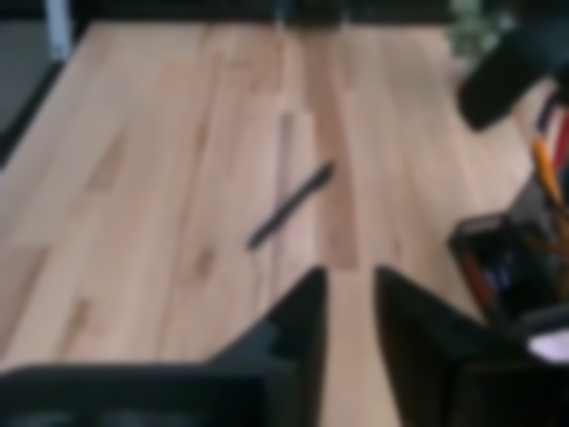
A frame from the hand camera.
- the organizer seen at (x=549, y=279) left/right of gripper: right
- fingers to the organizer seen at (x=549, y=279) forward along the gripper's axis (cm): 20
